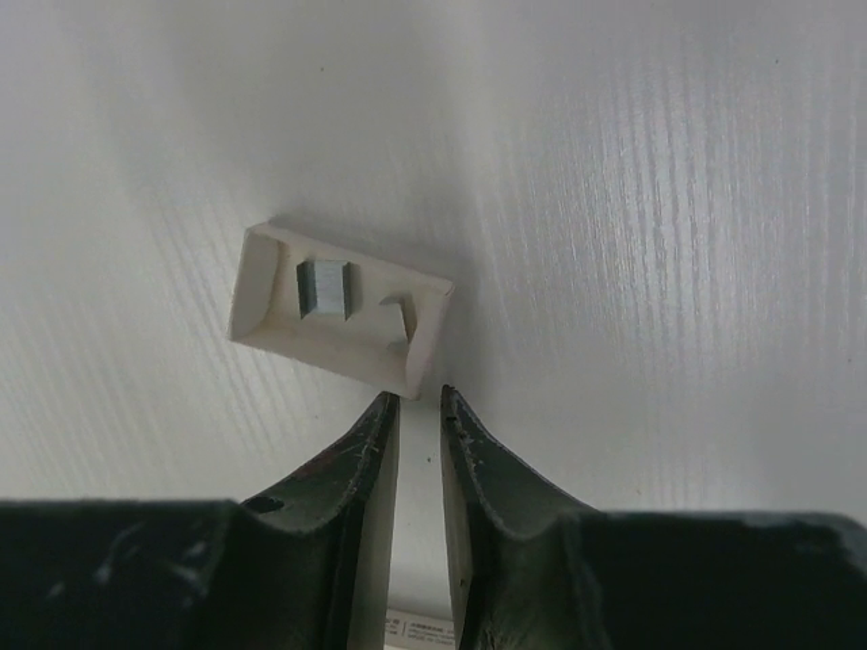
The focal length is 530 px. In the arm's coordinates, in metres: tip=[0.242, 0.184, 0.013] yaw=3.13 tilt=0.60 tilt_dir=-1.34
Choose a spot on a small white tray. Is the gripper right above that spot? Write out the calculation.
Small white tray: pixel (340, 313)
Going straight down, the gripper lands at: (421, 399)
Error right in the picture ≈ -0.022 m
Error up in the picture ≈ 0.025 m
Picture right, in the arm's axes = (cos(yaw), sin(yaw)) = (cos(3.13), sin(3.13)) = (-1.000, 0.012)
Picture up, in the arm's axes = (-sin(yaw), cos(yaw)) = (-0.012, -1.000)
Move = error right · picture right + error up · picture up = -0.022 · (-1.000, 0.012) + 0.025 · (-0.012, -1.000) = (0.022, -0.025) m
New position = tip + move = (0.242, 0.184) + (0.022, -0.025) = (0.264, 0.159) m
Length of the move = √(0.022² + (-0.025)²) = 0.033 m
Lined up (within 0.02 m)? 0.033 ≥ 0.02, so no
